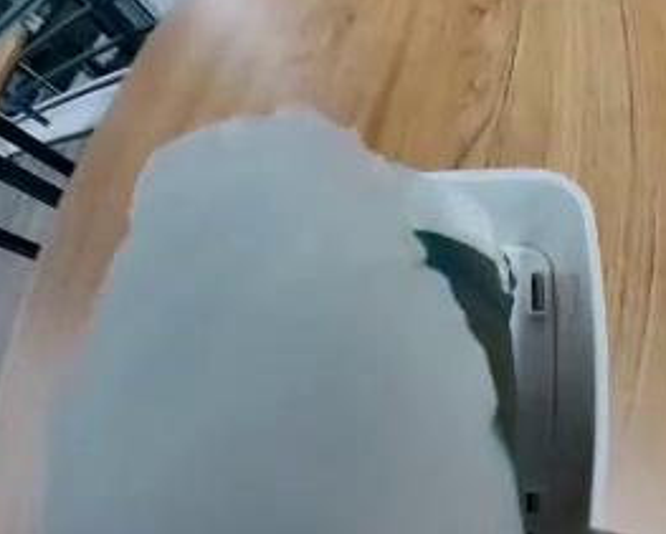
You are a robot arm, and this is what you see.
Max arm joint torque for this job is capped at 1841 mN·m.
Question: How far away from the viewer does the spot at pixel (609,196) sit, in mm? Reply in plain English.
Answer: 156 mm from the camera.

Question: In this picture, how far from the camera is the spot at pixel (631,520), in mm? Reply in plain English.
Answer: Maybe 105 mm.

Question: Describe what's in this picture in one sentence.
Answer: A large blurry grey-white shape covers much of the view, partly hiding a white tray-like object with small dark slots and a dark green piece, on a wood-grain surface with dark bars in the upper left.

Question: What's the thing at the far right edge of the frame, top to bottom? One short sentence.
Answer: It's a wood-grain surface, likely a tabletop.

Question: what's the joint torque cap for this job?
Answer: 1841 mN·m

Question: Looking at this photo, what's the depth of the spot at pixel (18,292), in mm? Reply in plain English.
Answer: 1833 mm from the camera.

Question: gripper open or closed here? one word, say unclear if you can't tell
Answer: Unclear

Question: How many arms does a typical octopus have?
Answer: Eight arms

Question: What's the range from the camera to the white container seen at (553,320), in mm? Reply in plain English.
Answer: Somewhere near 132 mm.

